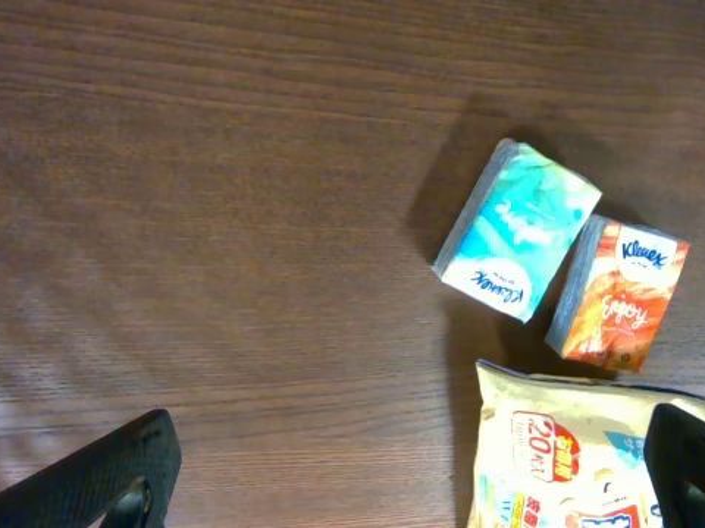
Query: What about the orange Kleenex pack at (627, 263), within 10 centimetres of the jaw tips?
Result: No.
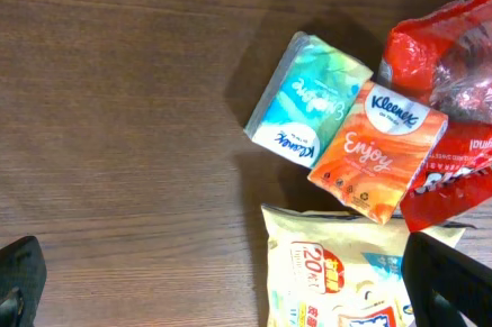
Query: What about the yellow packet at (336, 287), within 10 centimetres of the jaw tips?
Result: No.
